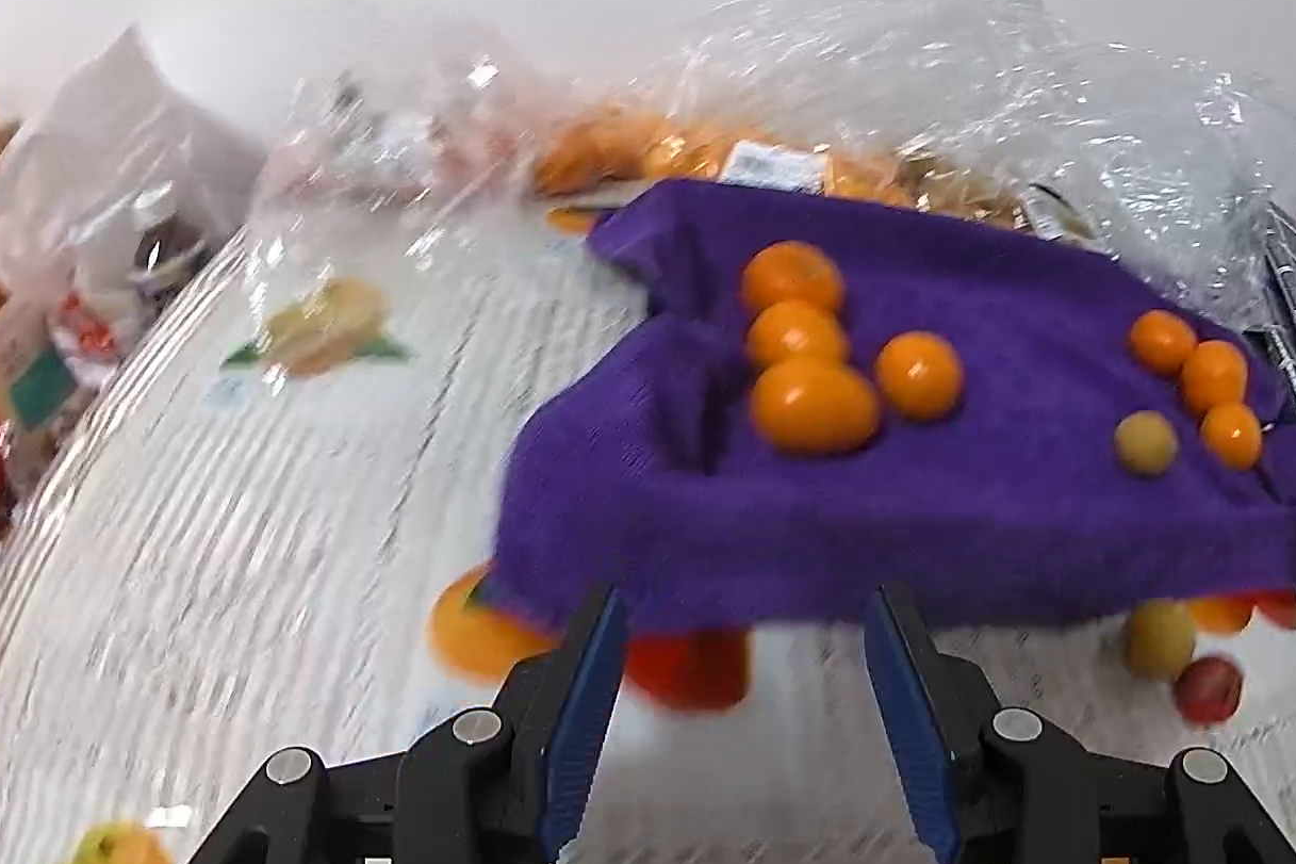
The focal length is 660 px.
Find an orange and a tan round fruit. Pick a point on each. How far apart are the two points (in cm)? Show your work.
Orange: pixel (806, 403), depth ≈ 20.3 cm
Tan round fruit: pixel (1143, 441), depth ≈ 22.9 cm
Offset across the image ≈ 14.2 cm
Depth offset = 22.9 − 20.3 = 2.6 cm
Distance = √(offset across the image² + depth offset²) = √(14.2² + 2.6²) = 14.4 cm
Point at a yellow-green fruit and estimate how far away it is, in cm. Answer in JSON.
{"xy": [1161, 629], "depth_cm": 16.5}
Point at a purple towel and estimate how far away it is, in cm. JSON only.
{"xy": [1007, 509], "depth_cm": 16.6}
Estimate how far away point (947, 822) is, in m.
0.067
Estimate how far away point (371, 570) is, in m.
0.159
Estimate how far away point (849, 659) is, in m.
0.169
